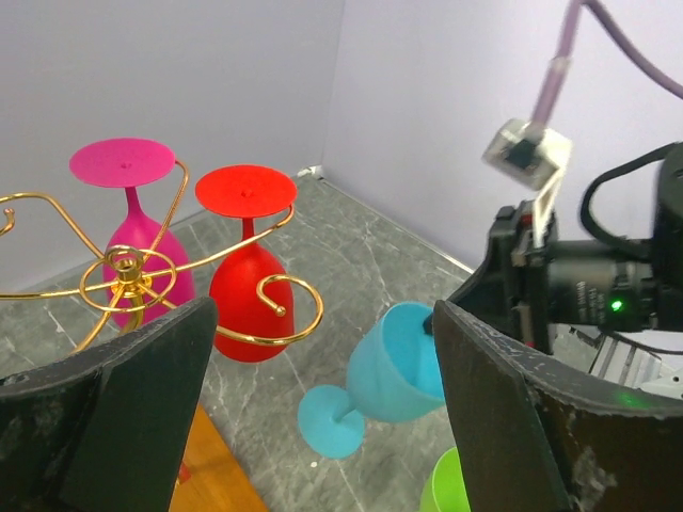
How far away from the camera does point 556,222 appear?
0.293m

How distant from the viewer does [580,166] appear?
66.2 cm

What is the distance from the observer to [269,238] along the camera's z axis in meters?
0.806

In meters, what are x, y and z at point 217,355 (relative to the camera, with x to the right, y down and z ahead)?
(-0.176, 0.139, 0.595)

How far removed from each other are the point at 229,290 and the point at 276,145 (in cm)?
60.7

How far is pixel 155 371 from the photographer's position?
10.0 cm

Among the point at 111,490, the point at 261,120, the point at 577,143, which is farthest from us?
the point at 261,120

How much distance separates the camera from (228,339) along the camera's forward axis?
37.7 centimetres

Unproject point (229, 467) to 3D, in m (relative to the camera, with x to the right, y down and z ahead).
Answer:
(-0.125, 0.236, 0.468)

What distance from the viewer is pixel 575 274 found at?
9.97 inches

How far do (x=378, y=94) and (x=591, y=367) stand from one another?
63.8cm

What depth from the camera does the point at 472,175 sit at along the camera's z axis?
2.595ft

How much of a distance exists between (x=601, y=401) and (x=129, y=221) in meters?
0.370

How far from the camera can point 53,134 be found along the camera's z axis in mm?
555

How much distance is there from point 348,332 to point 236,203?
0.401 meters

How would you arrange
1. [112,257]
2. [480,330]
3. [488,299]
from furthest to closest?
[488,299] → [112,257] → [480,330]

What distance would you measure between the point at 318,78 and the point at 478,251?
0.490 m

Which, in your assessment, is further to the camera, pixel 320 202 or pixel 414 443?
pixel 320 202

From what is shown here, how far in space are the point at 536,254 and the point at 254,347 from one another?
0.248 m

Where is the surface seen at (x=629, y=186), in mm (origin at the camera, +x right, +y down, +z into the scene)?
(438, -110, 627)

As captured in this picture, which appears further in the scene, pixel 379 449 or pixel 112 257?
pixel 379 449

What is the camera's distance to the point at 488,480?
0.096 metres

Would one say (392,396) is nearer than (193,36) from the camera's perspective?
Yes
